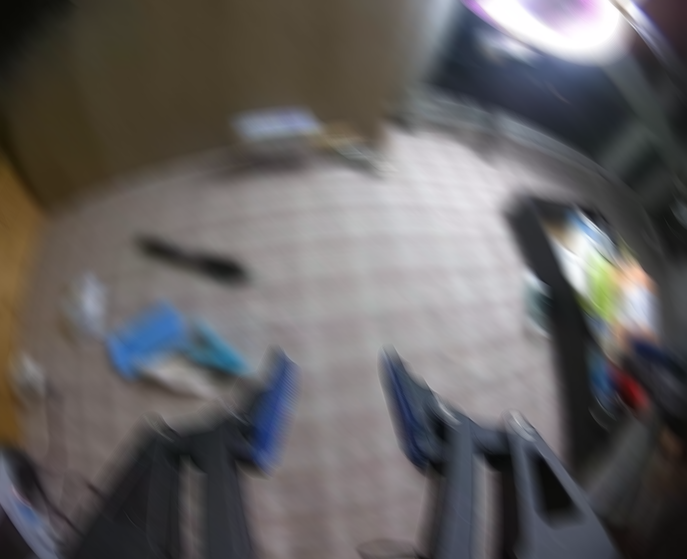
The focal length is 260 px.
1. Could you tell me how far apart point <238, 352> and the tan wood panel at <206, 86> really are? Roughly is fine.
29 centimeters
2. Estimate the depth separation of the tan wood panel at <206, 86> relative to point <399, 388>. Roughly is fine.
11 centimeters
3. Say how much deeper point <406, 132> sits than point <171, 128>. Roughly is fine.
12 centimeters
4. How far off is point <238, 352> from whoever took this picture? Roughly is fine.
21 centimeters
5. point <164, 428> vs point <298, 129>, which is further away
point <298, 129>
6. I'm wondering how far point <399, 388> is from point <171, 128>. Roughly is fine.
36 centimeters
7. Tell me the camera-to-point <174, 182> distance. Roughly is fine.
27 centimeters
